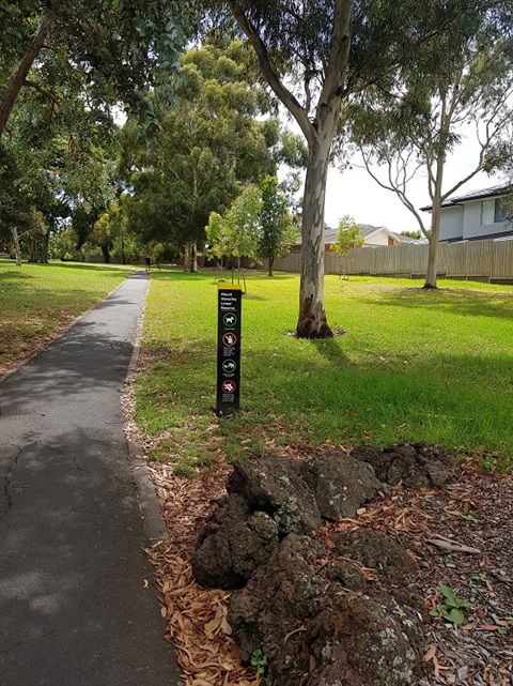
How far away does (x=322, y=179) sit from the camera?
10.4m

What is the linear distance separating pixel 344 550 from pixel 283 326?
969cm

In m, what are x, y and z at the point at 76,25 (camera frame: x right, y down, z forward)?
(-2.72, -4.79, 7.79)

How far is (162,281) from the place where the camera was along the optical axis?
3095 cm

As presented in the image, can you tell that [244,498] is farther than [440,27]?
No

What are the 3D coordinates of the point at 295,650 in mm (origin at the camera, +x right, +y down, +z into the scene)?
(175, 1378, 2318)

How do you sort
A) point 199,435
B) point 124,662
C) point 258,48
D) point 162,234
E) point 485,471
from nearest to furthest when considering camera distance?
point 124,662 < point 485,471 < point 199,435 < point 258,48 < point 162,234

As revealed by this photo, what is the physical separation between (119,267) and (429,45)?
50.8 metres

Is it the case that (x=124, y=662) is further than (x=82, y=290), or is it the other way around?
(x=82, y=290)

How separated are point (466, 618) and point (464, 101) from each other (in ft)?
77.1

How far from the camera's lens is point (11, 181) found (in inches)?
798

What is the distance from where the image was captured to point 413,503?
3.68 meters

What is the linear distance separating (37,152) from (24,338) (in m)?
5.02

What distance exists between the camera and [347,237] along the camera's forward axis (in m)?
39.3

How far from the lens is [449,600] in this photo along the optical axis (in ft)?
8.39

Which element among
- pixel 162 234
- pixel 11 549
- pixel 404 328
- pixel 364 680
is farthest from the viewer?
pixel 162 234

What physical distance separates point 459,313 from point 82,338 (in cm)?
1105

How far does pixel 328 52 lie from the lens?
11109 millimetres

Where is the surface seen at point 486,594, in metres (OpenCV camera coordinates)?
(1.16, 1.26, 2.59)

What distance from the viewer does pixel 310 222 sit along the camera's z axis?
10.6 metres

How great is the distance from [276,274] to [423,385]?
39237 millimetres

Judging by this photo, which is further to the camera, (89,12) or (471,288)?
(471,288)

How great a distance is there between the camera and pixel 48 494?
13.3 feet
